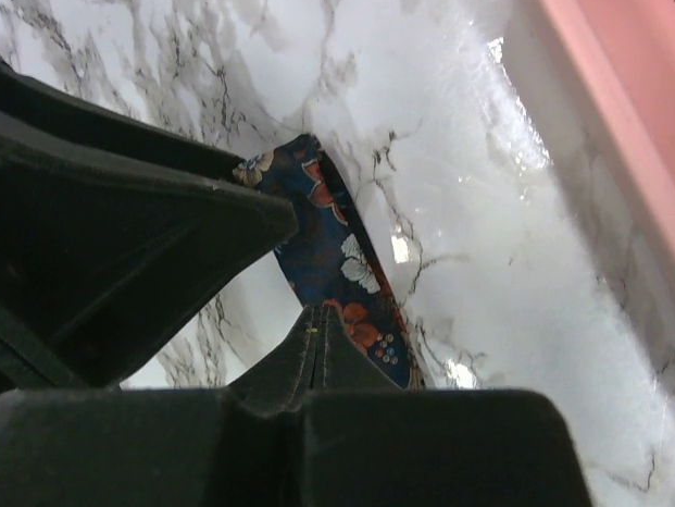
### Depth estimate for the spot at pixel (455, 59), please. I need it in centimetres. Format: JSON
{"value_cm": 15.8}

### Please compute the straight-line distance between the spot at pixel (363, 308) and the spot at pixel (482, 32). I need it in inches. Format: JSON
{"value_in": 4.4}

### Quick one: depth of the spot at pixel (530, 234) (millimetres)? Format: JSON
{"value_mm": 154}

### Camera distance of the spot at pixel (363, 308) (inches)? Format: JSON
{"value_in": 6.7}

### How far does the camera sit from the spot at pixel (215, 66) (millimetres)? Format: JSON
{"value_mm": 205}

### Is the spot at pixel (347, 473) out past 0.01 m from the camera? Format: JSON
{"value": true}

